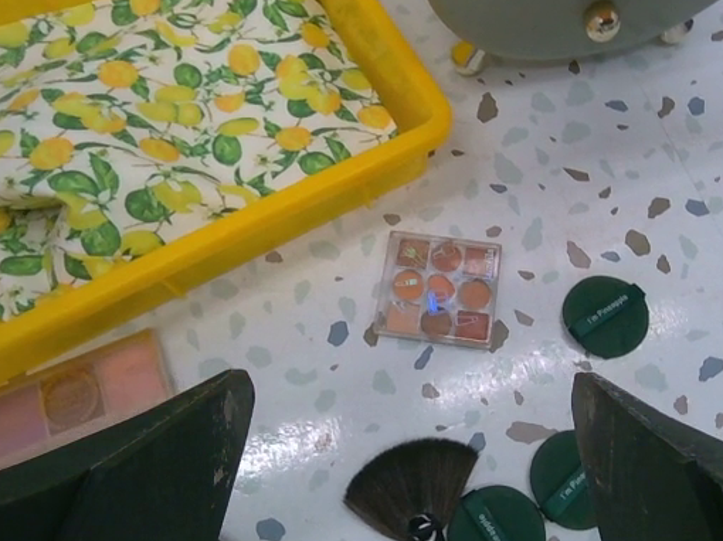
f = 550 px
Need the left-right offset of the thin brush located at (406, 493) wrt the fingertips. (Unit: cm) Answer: Left 1.0 centimeters.
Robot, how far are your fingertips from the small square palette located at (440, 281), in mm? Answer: Roughly 191 millimeters.
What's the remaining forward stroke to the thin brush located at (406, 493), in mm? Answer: Roughly 35 millimeters.
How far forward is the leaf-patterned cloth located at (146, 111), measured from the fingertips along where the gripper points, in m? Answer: Roughly 0.225 meters.
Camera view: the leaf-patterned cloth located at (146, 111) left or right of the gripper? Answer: Left.
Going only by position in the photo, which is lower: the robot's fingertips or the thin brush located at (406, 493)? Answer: The thin brush located at (406, 493).
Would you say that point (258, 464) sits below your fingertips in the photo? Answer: Yes.
